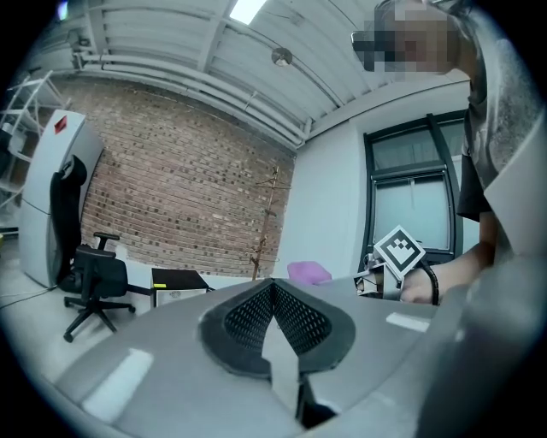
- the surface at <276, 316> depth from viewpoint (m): 0.10
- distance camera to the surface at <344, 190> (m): 1.27
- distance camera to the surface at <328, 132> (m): 1.63
